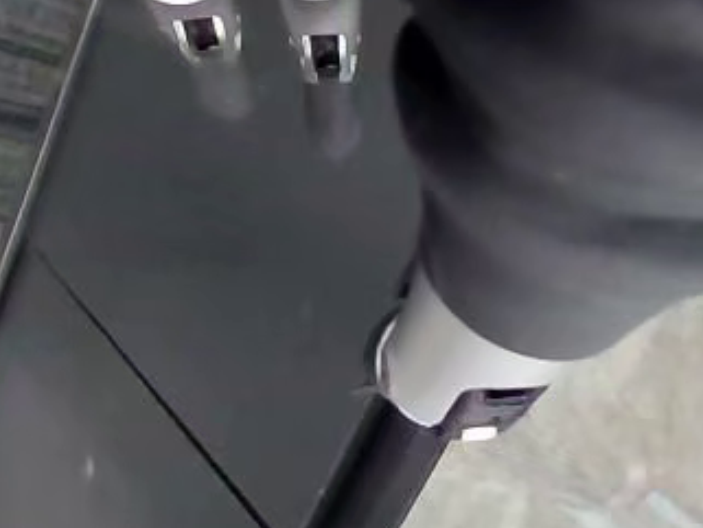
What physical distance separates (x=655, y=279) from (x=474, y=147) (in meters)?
0.028

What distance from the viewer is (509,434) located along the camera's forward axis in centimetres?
25.6

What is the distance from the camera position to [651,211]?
0.227 ft

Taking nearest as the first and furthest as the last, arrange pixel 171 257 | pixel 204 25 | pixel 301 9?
1. pixel 301 9
2. pixel 204 25
3. pixel 171 257

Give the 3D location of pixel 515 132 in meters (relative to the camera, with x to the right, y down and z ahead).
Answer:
(0.017, -0.014, 0.068)

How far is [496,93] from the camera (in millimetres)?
65

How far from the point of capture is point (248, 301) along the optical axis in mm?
349

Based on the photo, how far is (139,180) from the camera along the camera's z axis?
1.343 feet

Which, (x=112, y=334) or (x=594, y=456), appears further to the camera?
(x=112, y=334)

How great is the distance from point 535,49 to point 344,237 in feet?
0.826

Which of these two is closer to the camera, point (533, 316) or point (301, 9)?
point (533, 316)

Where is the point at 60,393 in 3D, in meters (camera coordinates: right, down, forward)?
(-0.185, 0.083, 0.453)

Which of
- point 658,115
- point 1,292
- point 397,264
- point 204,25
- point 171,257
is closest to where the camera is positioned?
point 658,115

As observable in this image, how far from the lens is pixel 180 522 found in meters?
0.376

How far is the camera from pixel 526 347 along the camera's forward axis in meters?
0.102

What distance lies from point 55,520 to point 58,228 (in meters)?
0.186

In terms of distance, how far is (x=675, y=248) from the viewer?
0.073m

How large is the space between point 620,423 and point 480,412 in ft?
0.374

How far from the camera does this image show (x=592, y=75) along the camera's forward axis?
0.190ft

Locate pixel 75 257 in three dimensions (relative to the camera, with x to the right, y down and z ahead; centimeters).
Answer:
(-17.7, -0.4, 45.0)

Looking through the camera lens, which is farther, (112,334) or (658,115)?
(112,334)

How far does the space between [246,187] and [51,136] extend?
199 millimetres

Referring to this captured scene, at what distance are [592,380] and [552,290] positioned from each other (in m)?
0.169
